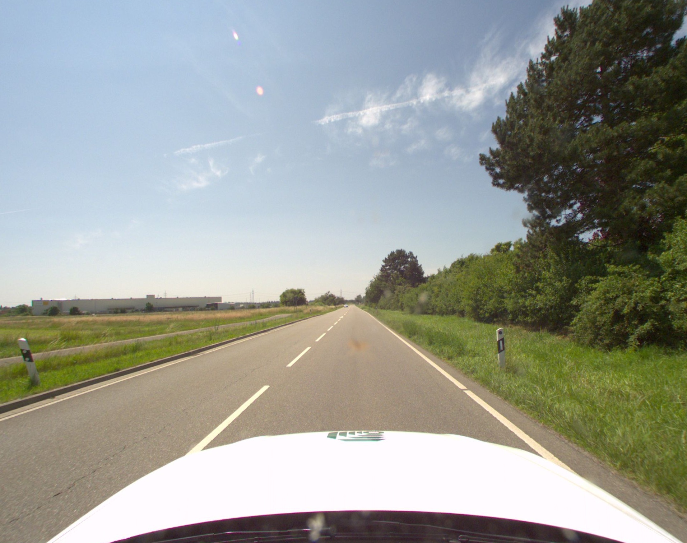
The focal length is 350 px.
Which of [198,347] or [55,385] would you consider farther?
[198,347]

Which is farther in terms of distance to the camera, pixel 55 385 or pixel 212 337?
pixel 212 337

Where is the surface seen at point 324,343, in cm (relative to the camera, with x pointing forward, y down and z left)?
(1375, 285, 75)

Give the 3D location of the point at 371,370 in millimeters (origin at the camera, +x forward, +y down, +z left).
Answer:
(7762, 2229, -636)

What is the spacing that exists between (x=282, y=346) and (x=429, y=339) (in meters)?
5.51

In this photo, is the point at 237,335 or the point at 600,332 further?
the point at 237,335

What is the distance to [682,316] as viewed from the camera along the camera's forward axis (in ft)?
24.4

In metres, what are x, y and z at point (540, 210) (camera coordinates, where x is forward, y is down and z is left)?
(16.90, -2.84, -9.53)

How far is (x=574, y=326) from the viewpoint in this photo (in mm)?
9408

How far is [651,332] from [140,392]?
1168cm

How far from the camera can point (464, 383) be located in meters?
6.22

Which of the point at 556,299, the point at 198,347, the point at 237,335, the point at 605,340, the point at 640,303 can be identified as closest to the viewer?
the point at 640,303

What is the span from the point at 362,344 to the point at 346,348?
1075 mm

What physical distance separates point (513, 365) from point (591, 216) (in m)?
8.01

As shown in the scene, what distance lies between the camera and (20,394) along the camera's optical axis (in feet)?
21.3

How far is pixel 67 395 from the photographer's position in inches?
268

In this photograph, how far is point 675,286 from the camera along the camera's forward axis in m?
8.11

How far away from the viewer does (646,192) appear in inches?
371

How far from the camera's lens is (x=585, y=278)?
33.8 ft

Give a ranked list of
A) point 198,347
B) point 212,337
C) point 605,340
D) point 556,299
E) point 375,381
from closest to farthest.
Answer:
point 375,381 < point 605,340 < point 556,299 < point 198,347 < point 212,337

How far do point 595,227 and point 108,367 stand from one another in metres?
15.3

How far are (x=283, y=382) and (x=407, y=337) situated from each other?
30.0 feet

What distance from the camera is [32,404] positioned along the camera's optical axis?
20.2 feet
